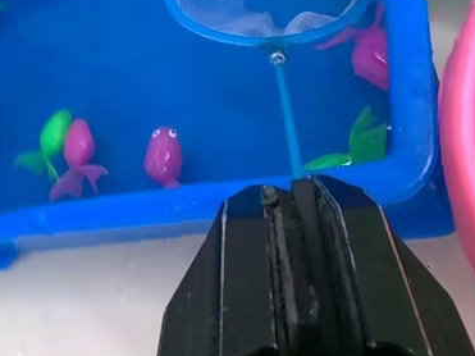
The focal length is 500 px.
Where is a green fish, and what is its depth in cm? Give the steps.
Location: (37, 161)
Opposite edges: (34, 173), (60, 110)
Span in the image = √((60 − 34)² + (173 − 110)²) = 68 px
True span ≈ 3.5 cm
Depth = focal length × true span ÷ span in the image = 500 × 3.5 ÷ 68 = 25.7 cm
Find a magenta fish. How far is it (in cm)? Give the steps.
Location: (80, 145)
Opposite edges: (66, 159), (106, 171)
Span in the image = √((106 − 66)² + (171 − 159)²) = 42 px
True span ≈ 2.0 cm
Depth = focal length × true span ÷ span in the image = 500 × 2.0 ÷ 42 = 23.8 cm
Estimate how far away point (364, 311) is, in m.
0.061
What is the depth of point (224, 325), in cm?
6.0
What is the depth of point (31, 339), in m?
0.244
